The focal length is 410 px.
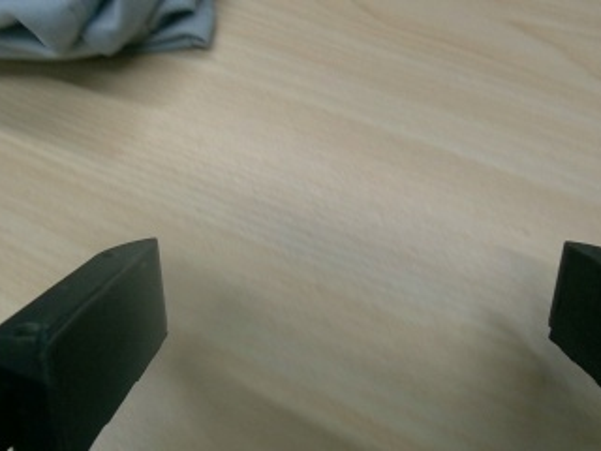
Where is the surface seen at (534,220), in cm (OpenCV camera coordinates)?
(6.8, -0.1, 11.5)

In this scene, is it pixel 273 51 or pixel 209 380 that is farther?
pixel 273 51

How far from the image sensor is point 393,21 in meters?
0.155

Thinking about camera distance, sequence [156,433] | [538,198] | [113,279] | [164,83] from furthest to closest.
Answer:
1. [164,83]
2. [538,198]
3. [156,433]
4. [113,279]

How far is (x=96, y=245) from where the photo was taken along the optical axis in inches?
4.65

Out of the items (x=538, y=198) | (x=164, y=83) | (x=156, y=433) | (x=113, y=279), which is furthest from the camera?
(x=164, y=83)

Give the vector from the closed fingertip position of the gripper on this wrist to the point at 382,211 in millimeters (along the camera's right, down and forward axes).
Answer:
(10, -11, 7)

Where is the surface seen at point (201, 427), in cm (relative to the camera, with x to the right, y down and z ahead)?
(-2.3, 4.7, 9.7)

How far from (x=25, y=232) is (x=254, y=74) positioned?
8.7 centimetres

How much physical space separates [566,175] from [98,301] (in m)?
0.130

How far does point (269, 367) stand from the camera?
0.101m

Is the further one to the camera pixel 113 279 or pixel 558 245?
pixel 558 245

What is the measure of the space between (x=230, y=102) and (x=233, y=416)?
0.097 m

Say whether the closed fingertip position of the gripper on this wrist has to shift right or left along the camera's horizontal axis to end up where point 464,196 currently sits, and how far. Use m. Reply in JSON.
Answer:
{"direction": "right", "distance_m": 0.035}

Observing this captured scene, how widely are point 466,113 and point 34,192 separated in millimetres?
139

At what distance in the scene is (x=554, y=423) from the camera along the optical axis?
9.2 cm

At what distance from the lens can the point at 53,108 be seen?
14.1 cm

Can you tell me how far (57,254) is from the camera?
0.385ft

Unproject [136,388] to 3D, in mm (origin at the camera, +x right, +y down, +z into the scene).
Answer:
(-40, 39, 101)

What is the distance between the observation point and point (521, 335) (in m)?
0.101

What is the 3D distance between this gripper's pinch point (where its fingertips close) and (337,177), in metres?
0.025

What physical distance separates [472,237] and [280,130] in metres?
0.068

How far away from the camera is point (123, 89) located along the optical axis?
144 mm

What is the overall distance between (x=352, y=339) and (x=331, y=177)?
0.160 feet

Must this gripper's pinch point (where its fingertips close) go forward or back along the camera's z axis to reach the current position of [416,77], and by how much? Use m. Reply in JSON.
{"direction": "forward", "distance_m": 0.030}

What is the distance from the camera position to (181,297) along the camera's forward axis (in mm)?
110

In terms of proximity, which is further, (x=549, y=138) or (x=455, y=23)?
(x=455, y=23)
